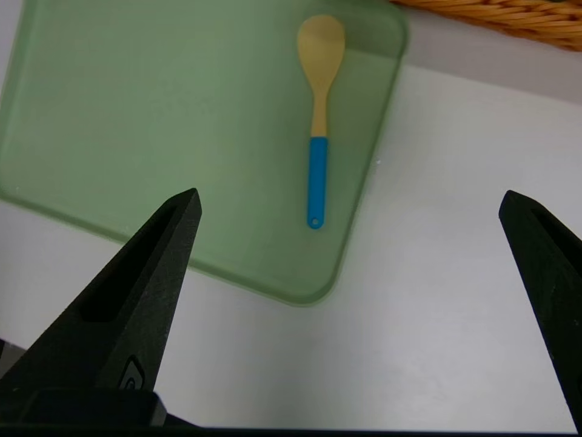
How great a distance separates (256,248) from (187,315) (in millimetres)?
93

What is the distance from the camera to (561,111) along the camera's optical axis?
11.81 inches

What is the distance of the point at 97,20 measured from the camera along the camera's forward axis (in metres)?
0.402

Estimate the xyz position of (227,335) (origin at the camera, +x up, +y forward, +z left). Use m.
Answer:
(-0.108, 0.364, 0.058)

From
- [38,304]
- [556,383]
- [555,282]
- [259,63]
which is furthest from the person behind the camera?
[38,304]

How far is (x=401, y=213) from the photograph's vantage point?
328 millimetres

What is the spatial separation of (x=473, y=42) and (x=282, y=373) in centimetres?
32.7

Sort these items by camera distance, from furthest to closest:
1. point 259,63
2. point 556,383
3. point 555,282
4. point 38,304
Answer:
point 38,304 → point 259,63 → point 556,383 → point 555,282

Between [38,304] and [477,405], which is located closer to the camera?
[477,405]

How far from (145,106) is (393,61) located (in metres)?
0.236

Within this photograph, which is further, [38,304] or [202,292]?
[38,304]

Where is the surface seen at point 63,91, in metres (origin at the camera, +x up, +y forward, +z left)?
(0.129, 0.411, 0.230)

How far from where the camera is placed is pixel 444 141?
32.1 cm

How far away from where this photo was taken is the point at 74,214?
405 mm

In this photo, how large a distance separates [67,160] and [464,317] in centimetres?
40.3

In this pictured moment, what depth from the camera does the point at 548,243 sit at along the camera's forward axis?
0.090 meters

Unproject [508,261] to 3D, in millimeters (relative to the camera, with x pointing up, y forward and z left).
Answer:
(-35, 306, -176)

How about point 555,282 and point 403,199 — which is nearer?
point 555,282

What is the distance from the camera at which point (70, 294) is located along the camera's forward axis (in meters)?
0.407

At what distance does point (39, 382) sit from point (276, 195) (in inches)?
11.62

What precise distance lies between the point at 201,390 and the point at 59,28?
0.387m

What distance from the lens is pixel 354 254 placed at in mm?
337

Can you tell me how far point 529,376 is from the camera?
300mm
